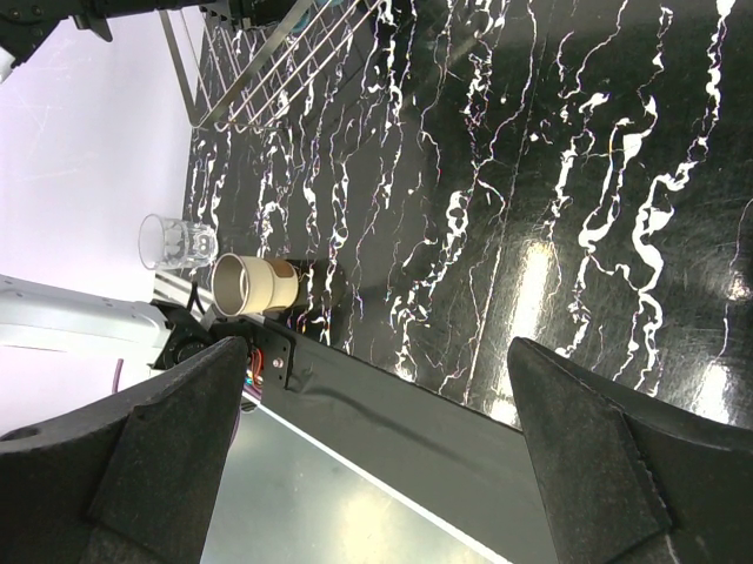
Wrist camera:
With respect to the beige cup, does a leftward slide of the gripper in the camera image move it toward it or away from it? toward it
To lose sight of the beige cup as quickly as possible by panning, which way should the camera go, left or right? right
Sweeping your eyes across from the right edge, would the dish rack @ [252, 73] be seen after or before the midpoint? after
